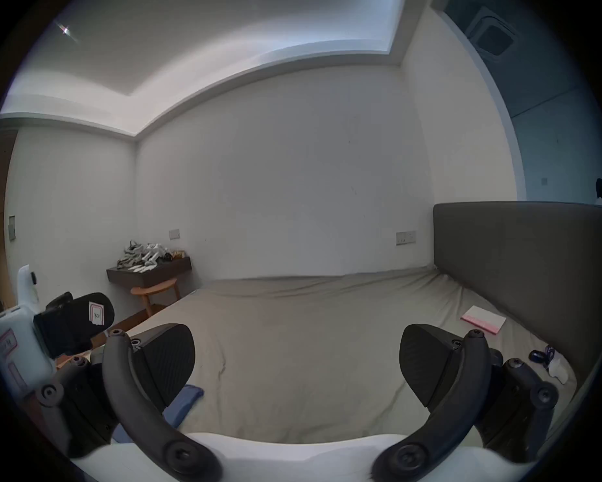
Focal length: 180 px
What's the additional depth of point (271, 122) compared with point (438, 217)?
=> 21.3 centimetres
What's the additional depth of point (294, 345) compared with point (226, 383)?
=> 21.1 centimetres
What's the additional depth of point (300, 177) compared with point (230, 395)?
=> 96.5 centimetres
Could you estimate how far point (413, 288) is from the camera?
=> 99.5 centimetres
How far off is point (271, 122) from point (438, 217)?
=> 154.5 centimetres
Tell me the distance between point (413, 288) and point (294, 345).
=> 80.7 centimetres
